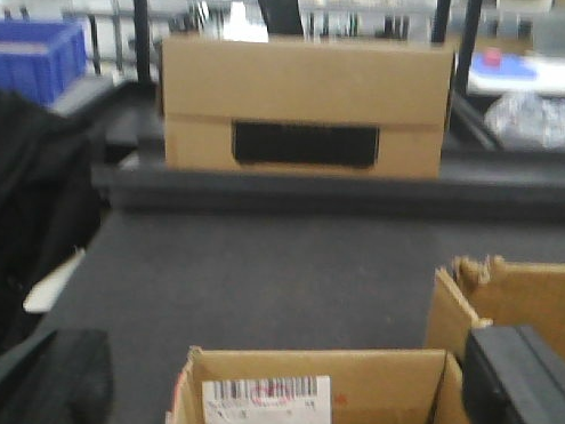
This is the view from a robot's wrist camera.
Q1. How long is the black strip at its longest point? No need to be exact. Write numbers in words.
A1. two hundred thirty-eight millimetres

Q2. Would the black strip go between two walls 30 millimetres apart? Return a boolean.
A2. false

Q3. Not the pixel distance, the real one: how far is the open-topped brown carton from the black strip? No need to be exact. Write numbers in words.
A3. five hundred thirty-six millimetres

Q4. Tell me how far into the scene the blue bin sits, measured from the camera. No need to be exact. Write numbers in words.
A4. one thousand three hundred sixty-three millimetres

